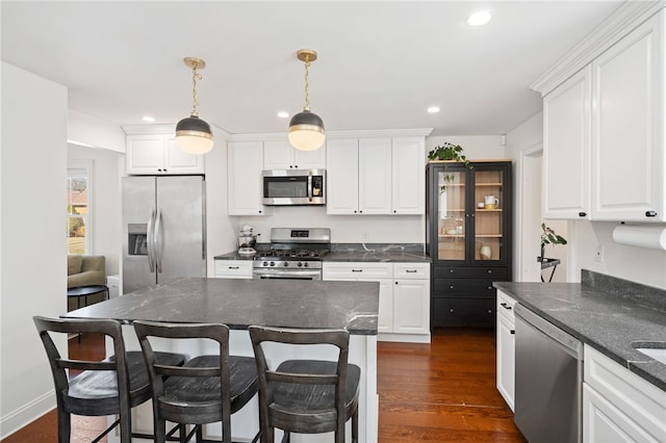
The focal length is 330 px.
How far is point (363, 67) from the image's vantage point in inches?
90.4

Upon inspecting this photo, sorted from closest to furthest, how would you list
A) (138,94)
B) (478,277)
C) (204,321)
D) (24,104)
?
(204,321) < (24,104) < (138,94) < (478,277)

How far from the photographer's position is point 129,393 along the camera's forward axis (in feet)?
4.73

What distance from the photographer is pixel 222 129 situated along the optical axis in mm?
4008

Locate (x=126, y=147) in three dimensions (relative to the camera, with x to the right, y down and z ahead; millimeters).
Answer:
(-2430, -875, 3881)

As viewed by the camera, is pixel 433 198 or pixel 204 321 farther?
pixel 433 198

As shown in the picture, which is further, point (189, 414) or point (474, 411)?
point (474, 411)

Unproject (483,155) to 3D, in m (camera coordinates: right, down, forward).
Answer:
(1.97, -0.86, 4.32)

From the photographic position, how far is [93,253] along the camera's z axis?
16.4ft

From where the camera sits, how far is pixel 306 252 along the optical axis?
4262mm

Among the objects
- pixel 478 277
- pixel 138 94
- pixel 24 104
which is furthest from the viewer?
pixel 478 277

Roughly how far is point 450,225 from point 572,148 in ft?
6.56

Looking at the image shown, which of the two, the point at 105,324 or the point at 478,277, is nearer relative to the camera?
the point at 105,324

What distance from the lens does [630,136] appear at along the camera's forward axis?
165 centimetres

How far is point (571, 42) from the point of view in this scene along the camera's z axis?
6.45 feet

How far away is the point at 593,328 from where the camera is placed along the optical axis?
153 centimetres

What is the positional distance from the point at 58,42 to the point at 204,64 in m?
0.81

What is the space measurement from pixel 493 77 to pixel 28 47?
3.11 meters

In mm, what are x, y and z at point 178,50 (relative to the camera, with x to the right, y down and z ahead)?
(-965, -1069, 2061)

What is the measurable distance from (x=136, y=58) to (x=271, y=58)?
88 cm

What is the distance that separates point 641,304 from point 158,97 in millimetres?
3771

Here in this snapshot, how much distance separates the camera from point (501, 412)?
239 centimetres

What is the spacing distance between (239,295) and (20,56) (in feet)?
6.93
